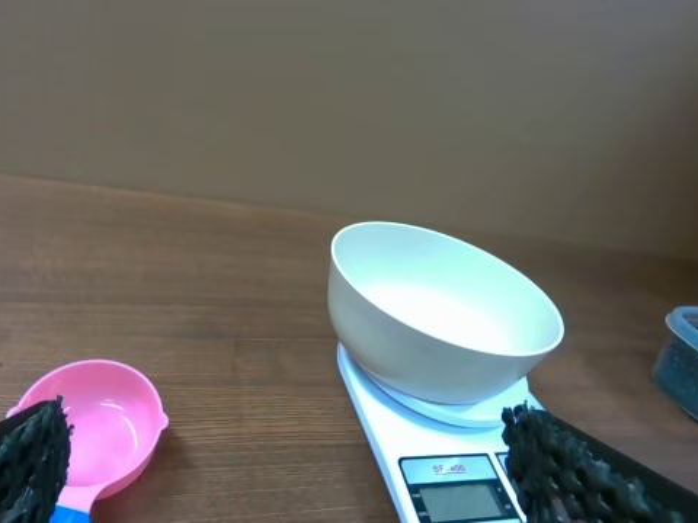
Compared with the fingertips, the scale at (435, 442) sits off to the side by 8.9cm right.
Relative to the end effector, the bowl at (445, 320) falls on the right.
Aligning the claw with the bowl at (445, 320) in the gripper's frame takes 12.5cm right and 14.8cm down.
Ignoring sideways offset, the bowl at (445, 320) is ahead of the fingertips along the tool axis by 26.9cm.
